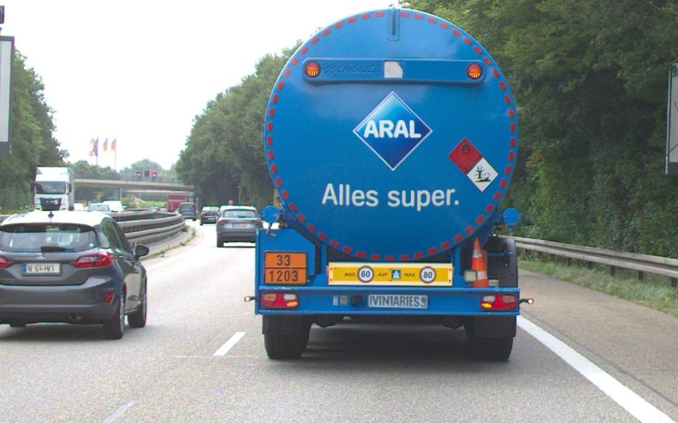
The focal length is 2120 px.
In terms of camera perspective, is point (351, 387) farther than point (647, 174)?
No

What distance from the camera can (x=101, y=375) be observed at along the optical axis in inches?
749

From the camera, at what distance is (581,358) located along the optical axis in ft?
71.8

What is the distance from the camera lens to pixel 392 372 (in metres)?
19.5

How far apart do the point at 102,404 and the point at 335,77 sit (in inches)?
162

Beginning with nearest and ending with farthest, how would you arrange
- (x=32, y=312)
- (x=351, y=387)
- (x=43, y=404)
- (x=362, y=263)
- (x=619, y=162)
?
(x=43, y=404)
(x=351, y=387)
(x=362, y=263)
(x=32, y=312)
(x=619, y=162)

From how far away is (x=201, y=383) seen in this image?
1861cm

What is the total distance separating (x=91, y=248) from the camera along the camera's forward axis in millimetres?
23154

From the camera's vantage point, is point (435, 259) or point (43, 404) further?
point (435, 259)

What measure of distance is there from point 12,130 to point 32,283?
20379mm

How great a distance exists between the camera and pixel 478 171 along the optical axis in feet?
62.1

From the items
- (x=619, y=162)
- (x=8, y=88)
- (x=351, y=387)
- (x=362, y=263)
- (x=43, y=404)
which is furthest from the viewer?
(x=619, y=162)

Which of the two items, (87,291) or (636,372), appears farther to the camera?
(87,291)

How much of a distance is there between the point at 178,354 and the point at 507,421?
7204 millimetres

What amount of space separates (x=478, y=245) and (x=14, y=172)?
25.3 m

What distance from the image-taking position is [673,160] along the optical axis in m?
52.7

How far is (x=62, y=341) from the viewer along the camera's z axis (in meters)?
23.8

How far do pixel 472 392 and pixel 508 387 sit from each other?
0.47 m

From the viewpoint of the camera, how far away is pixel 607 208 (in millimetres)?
65075

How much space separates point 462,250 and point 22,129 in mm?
24984

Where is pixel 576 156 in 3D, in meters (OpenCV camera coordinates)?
(8.02, -1.86, 71.31)

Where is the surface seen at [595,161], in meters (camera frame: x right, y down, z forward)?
(8.16, -1.59, 67.04)

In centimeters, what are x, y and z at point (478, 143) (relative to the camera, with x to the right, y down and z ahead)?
(125, -61, 1890)
